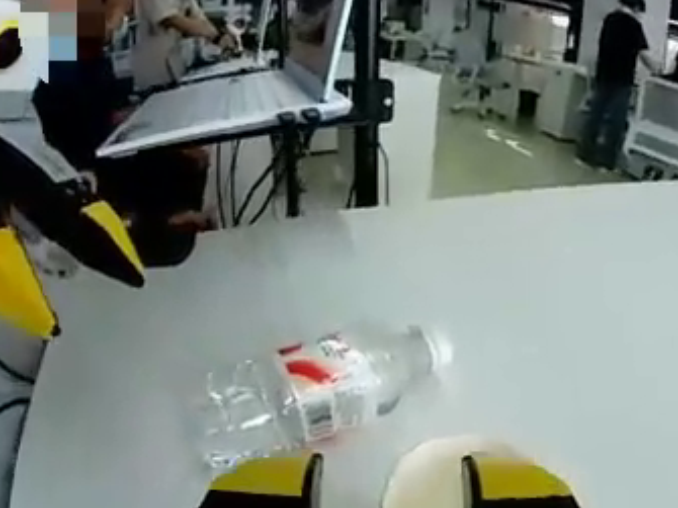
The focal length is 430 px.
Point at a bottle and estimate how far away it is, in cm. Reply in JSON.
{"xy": [288, 399], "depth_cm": 22.6}
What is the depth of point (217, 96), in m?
0.500
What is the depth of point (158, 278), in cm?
40.0
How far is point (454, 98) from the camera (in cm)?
443.3
